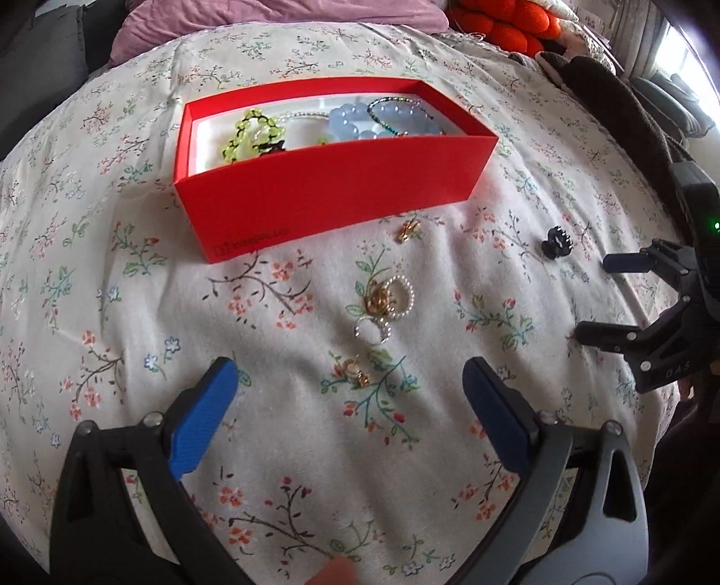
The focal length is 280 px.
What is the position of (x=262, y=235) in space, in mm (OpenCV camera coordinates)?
(-44, -24, 135)

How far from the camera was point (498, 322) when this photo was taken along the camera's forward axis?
0.452 ft

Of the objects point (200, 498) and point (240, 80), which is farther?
point (240, 80)

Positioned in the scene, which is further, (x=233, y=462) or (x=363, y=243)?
(x=363, y=243)

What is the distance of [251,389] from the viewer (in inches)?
4.32

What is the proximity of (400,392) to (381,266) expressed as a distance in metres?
0.066

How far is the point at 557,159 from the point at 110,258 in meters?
0.443

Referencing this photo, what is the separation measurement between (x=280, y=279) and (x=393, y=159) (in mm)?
82

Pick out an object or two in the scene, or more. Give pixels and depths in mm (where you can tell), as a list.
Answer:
- orange knit cushion [503,22]
- small gold earring [355,371]: 119 mm
- red box [341,189]: 130 mm
- dark garment [607,104]
- yellow-green bracelet [252,137]
- purple pillow [269,17]

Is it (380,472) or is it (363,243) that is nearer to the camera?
(380,472)

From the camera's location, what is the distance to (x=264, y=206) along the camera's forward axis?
120 mm

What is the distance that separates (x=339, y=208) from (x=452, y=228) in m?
0.074

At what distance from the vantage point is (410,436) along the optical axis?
0.106 metres

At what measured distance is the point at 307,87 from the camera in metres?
0.153

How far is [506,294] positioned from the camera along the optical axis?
145 mm

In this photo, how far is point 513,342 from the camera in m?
0.131

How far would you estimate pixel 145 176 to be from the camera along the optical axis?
15.9cm

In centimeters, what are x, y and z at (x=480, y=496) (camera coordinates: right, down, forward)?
(6.2, 10.0, 8.9)
